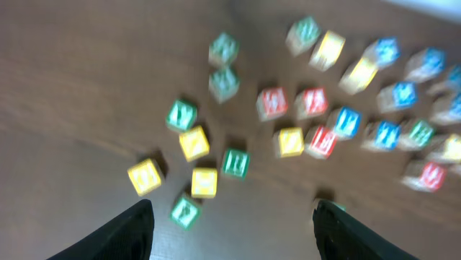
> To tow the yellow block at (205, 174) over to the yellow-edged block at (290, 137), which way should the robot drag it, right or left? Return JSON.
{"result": "right"}
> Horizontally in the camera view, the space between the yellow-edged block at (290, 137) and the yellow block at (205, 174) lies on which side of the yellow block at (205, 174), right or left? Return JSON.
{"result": "right"}
